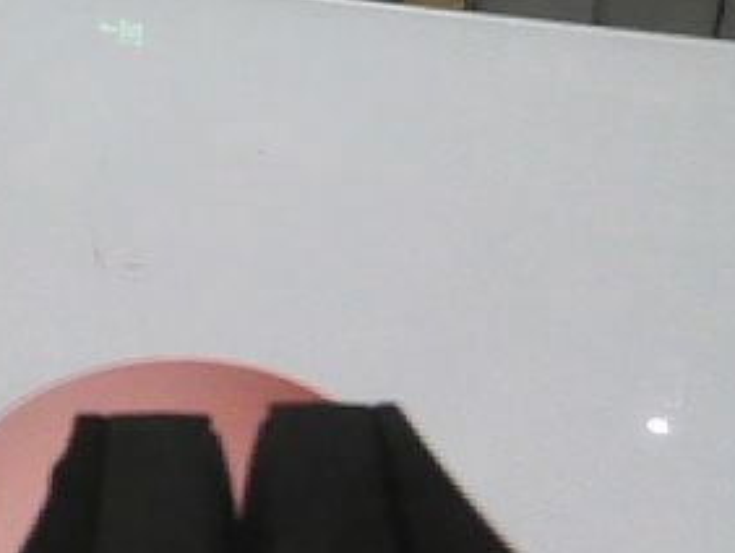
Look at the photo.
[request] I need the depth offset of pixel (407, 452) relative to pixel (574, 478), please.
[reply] -15.2 inches
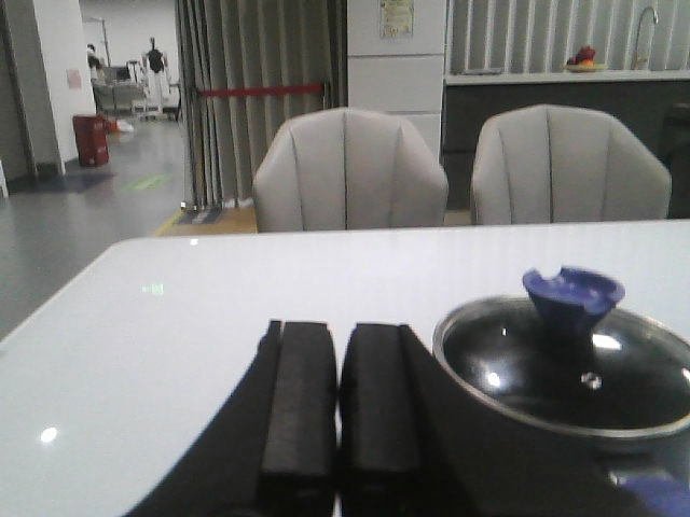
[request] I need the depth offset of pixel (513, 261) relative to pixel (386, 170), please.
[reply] -23.4 inches
